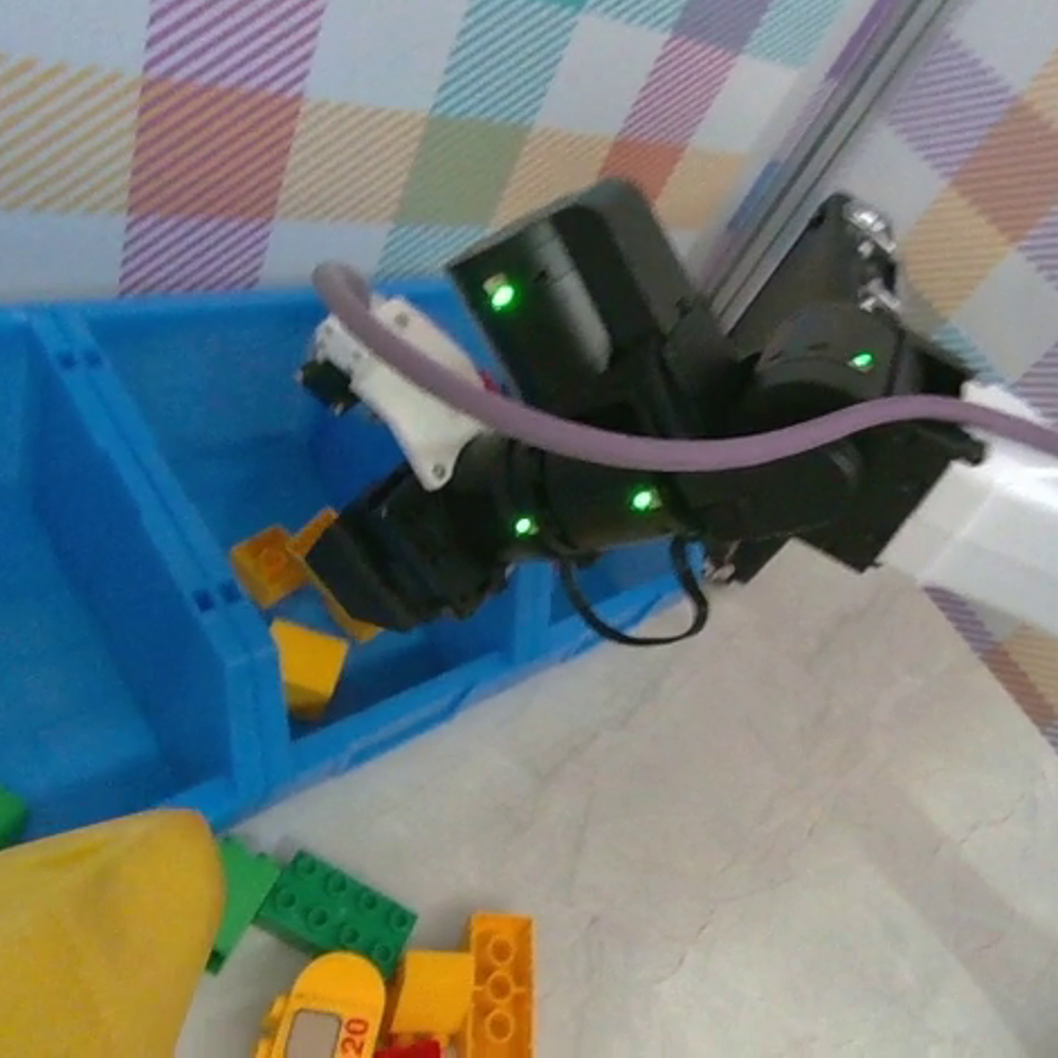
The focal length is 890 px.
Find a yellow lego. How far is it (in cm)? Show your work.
Location: (331, 1014)
Edge pixels: (272, 1005), (382, 1005)
Size in the image = 382 - 272 = 110 px
Physical size: about 4.3 cm
Depth = focal length * physical size / size in the image = 890 * 4.3 / 110 = 34.8 cm
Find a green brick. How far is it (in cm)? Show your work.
Location: (320, 910)
Edge pixels: (275, 886), (401, 949)
Size in the image = sqrt((401 - 275)^2 + (949 - 886)^2) = 141 px
Physical size: about 6.3 cm
Depth = focal length * physical size / size in the image = 890 * 6.3 / 141 = 39.8 cm
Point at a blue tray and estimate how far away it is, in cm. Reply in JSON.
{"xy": [126, 439], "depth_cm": 37.8}
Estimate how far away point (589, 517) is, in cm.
32.0
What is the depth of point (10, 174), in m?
0.452
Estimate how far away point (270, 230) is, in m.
0.575
